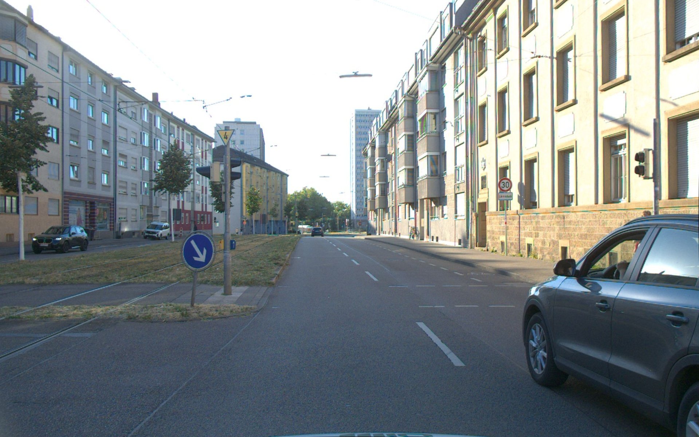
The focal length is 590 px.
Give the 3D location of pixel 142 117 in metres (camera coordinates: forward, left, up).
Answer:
(68.45, 24.74, 10.76)

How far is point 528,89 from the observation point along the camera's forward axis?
24362 millimetres

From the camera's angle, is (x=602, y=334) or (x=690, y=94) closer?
(x=602, y=334)

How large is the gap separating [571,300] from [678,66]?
38.8ft

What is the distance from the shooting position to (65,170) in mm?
49063

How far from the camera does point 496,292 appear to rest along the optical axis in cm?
1355

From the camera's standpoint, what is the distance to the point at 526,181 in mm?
24287

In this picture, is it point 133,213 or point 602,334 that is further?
point 133,213

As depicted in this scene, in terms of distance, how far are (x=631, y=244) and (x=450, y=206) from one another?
107ft

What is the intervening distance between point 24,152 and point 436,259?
16.4 metres

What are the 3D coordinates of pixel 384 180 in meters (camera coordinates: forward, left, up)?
(68.18, -3.44, 3.78)

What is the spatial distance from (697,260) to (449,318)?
622 cm

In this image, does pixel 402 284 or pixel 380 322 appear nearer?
pixel 380 322

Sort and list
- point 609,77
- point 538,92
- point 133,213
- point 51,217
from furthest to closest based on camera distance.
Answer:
point 133,213
point 51,217
point 538,92
point 609,77

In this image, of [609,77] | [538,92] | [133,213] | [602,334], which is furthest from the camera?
[133,213]

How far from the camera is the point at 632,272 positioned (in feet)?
16.1

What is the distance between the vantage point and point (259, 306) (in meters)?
11.1

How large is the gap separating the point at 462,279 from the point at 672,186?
586cm

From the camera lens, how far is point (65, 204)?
48817 millimetres

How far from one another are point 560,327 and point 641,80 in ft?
41.9

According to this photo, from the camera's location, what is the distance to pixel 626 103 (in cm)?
1666

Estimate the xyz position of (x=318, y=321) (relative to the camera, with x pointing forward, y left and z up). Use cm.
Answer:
(965, 61, -166)

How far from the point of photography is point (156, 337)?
8074 millimetres
